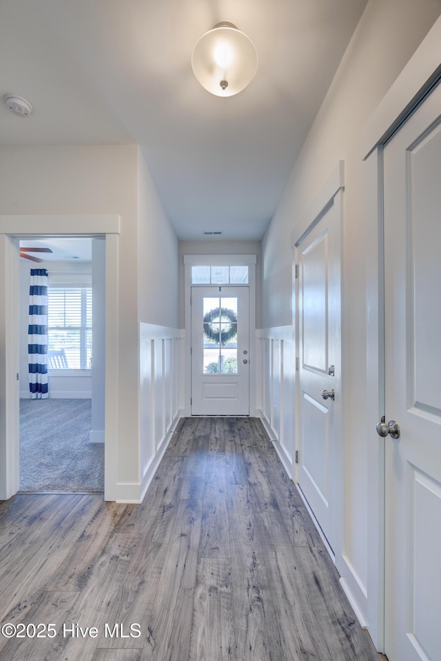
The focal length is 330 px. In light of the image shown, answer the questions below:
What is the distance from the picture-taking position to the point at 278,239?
3275 millimetres

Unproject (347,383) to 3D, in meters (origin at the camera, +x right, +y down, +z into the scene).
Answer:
(0.59, 0.25, 1.52)

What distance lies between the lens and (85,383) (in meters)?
6.13

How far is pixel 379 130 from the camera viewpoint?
1.15 m

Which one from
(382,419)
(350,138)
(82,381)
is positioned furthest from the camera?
(82,381)

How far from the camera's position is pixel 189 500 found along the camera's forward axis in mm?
2275

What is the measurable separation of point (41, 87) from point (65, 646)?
8.52 feet

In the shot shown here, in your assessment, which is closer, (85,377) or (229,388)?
(229,388)

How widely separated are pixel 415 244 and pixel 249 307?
3663mm

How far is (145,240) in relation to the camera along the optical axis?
8.30ft

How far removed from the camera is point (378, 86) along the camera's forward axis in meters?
1.21

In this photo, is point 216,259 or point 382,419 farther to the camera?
point 216,259

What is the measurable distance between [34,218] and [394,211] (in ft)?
7.42

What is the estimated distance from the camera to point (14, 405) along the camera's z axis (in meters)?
2.38

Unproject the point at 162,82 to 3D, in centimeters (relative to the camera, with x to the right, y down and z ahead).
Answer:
(-30, -130, 170)

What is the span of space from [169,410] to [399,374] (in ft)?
9.81

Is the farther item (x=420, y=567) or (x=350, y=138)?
(x=350, y=138)

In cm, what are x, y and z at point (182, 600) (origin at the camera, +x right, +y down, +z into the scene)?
(-17, 118, 142)

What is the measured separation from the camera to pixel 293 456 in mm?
2543

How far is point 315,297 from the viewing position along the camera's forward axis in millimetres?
2014

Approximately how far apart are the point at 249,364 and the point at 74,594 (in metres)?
3.44

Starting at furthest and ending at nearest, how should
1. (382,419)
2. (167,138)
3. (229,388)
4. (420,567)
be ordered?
(229,388), (167,138), (382,419), (420,567)

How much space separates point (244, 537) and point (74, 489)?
1372 millimetres
